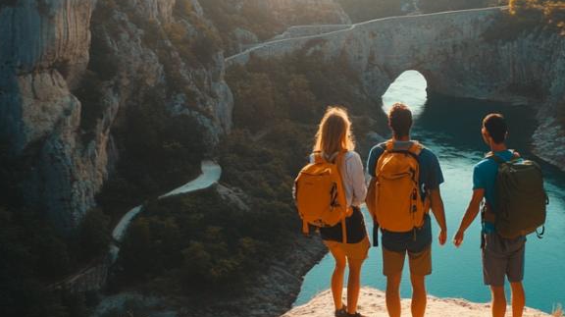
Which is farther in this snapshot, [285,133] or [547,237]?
[285,133]

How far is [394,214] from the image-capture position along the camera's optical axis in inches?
229

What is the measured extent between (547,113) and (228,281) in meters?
35.0

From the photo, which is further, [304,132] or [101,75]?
[304,132]

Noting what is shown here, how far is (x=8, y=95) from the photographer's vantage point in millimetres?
22132

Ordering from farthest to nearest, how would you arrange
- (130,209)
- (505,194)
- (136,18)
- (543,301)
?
(136,18) > (130,209) > (543,301) > (505,194)

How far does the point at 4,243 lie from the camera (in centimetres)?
1957

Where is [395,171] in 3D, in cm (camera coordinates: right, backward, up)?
(113, -569, -12)

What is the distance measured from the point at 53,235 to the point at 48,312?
344cm

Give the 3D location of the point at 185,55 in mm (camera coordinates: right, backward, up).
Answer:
(-5104, -35050, 5814)

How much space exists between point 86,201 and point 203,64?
557 inches

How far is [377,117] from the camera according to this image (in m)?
50.4

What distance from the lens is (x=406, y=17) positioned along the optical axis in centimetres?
5756

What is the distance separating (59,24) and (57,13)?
40cm

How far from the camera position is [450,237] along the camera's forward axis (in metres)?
32.8

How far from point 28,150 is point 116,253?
468cm

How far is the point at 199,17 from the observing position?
135 feet

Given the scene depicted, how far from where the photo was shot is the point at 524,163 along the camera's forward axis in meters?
5.60

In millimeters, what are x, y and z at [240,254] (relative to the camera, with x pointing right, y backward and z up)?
(-1486, -24501, -3842)

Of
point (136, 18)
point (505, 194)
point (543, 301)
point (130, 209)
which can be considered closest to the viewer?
point (505, 194)

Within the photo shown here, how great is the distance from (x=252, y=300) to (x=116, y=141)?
1040 centimetres

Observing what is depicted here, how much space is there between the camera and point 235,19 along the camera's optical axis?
5085 centimetres

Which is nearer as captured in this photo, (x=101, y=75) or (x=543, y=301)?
(x=543, y=301)
